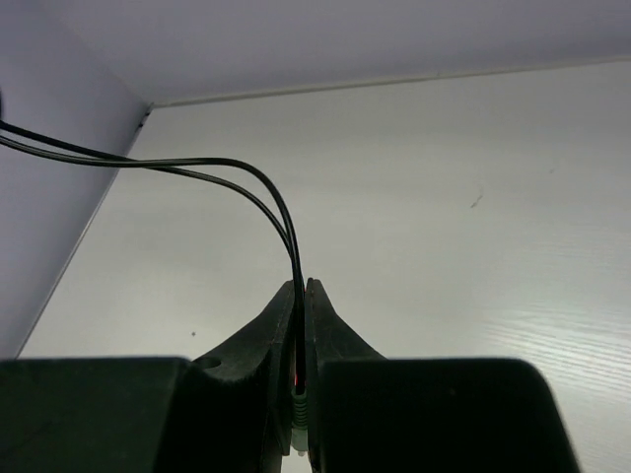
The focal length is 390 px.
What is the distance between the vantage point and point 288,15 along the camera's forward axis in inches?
21.29

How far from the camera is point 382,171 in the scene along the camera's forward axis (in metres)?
0.488

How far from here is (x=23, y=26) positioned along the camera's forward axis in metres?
0.630

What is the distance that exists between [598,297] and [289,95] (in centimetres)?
50.6

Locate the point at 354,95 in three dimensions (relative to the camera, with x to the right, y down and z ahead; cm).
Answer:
(5.4, -21.2, 57.2)

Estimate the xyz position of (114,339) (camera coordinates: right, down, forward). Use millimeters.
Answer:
(-289, 143, 551)

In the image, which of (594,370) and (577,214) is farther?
(577,214)

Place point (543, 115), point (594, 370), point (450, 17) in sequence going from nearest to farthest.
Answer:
point (594, 370) < point (543, 115) < point (450, 17)

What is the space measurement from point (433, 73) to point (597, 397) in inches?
16.85

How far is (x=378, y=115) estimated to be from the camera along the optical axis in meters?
0.535

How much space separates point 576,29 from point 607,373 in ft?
1.222

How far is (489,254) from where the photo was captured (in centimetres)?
38.9

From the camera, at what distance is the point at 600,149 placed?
390 mm

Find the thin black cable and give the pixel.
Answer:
(295, 261)

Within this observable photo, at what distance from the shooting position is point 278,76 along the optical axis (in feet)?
2.148

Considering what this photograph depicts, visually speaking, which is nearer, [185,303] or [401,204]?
[401,204]

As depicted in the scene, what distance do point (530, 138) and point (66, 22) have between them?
777 millimetres

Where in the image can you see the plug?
(299, 394)

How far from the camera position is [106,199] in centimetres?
71.7
